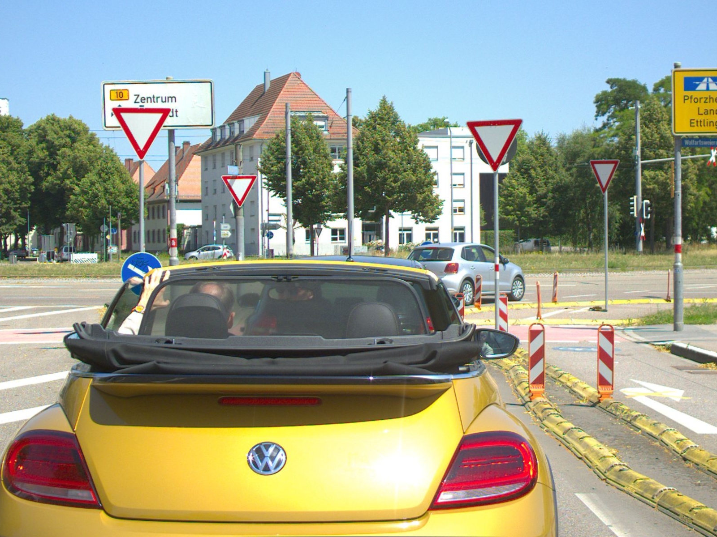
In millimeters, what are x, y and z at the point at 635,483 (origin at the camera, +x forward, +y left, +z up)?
(9545, -1723, -1329)

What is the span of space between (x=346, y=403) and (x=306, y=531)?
0.39 meters

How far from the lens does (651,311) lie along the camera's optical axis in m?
32.1

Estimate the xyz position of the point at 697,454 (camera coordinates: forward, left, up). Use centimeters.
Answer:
(1066, -235, -129)

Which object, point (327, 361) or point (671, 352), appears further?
point (671, 352)

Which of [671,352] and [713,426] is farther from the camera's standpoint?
[671,352]

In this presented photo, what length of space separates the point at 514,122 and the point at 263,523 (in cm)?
1751

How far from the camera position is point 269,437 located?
4483 mm

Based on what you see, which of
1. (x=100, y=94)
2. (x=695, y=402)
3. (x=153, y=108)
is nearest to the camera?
(x=695, y=402)

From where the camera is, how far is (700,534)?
8.09 m

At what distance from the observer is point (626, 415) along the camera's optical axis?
13.8 metres

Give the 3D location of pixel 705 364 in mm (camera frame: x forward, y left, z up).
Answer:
(19955, -4507, -1237)

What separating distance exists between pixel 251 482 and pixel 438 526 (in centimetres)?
55

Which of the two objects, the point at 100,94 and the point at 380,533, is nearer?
the point at 380,533

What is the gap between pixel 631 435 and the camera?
12.5 metres

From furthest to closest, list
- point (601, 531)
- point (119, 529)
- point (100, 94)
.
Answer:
point (100, 94), point (601, 531), point (119, 529)

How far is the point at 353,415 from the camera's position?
4.56m

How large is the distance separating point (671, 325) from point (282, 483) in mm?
24104

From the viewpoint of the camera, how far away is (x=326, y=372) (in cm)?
479

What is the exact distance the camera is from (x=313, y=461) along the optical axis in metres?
4.43

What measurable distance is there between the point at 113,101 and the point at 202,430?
20979mm

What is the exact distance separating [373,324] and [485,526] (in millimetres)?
1441

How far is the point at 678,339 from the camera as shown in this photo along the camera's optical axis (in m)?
24.1
